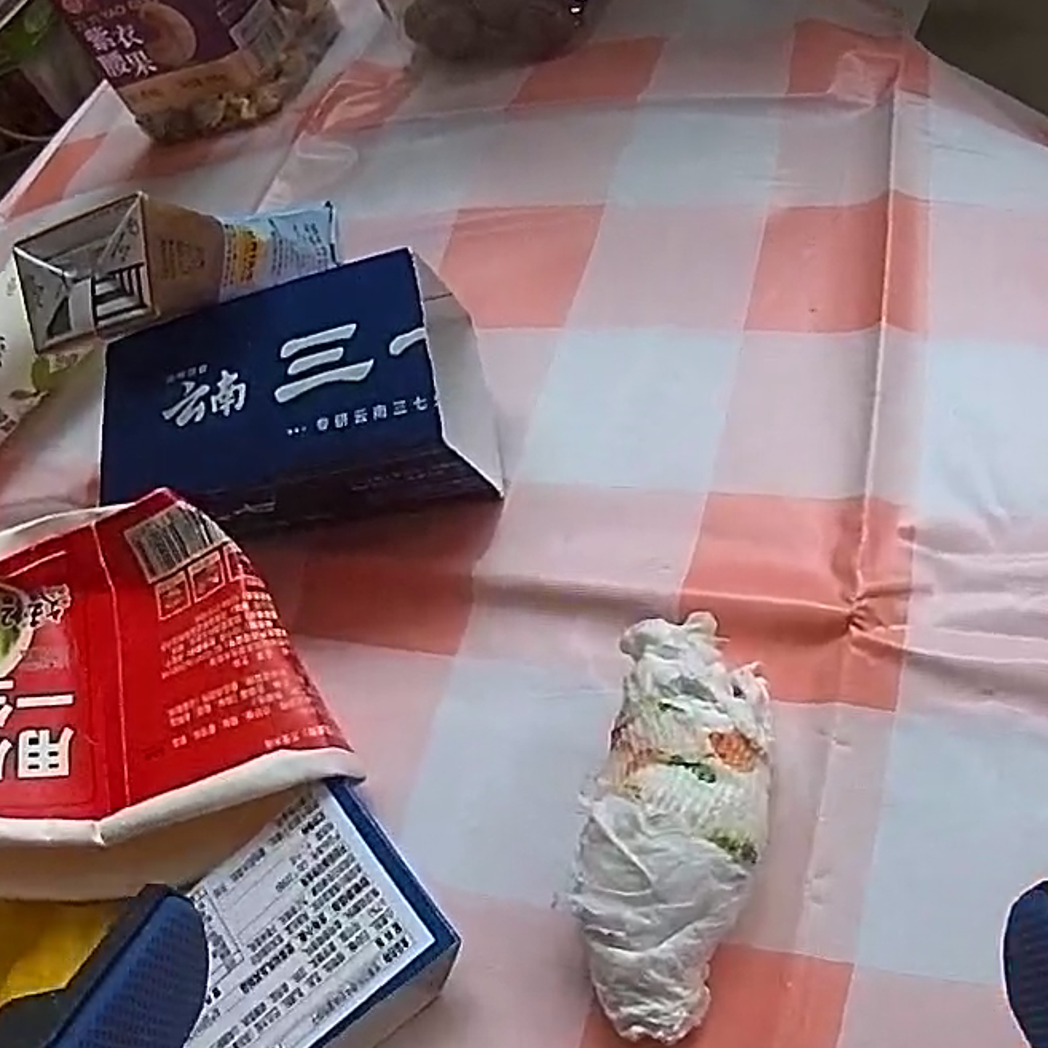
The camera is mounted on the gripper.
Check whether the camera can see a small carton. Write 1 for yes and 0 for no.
1
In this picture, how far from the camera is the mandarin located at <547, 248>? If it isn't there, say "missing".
missing
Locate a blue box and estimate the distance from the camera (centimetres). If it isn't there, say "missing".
<294, 405>, 23.9 cm
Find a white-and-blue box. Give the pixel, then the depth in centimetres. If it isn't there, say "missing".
<294, 972>, 20.3 cm
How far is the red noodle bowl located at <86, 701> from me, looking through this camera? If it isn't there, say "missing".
Roughly 22.7 cm.
